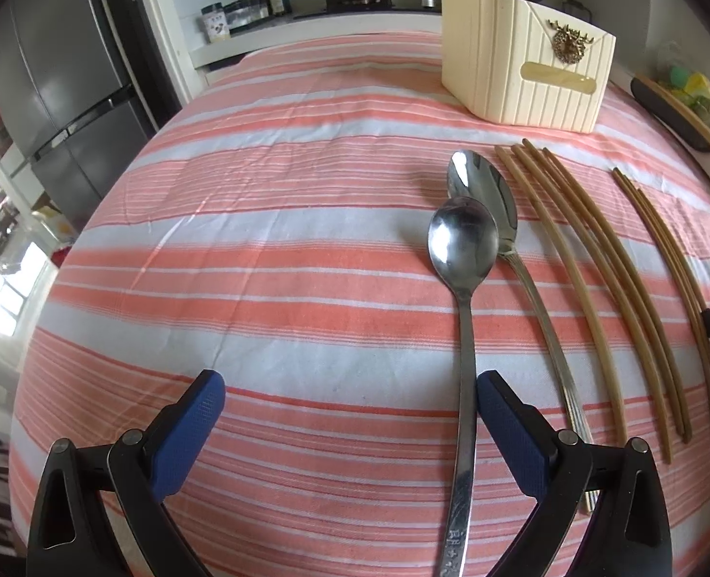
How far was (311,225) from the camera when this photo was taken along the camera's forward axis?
16.4cm

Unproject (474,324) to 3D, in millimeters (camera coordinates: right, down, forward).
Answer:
(53, 16, 124)

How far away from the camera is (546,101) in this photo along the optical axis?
19.2 cm

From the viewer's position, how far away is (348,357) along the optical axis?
0.398 ft

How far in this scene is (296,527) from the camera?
0.274 feet

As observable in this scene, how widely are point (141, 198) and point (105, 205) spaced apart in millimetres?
64

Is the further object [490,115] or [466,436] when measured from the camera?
[490,115]

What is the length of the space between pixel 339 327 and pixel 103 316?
15.8 centimetres

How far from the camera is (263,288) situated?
0.144 metres

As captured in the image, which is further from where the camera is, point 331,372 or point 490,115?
point 490,115

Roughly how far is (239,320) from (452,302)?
100 millimetres

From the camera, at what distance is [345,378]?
116mm

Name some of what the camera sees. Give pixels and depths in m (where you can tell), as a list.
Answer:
- cream utensil holder (524, 65): 0.166 m
- fridge (61, 80)

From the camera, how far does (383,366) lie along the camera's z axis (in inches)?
4.65

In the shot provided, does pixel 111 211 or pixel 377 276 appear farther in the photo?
pixel 111 211

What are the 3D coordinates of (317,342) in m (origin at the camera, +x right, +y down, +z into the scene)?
(-0.016, 0.023, 0.126)

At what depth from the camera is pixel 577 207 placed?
15.3 centimetres

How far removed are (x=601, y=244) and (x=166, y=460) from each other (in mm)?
233
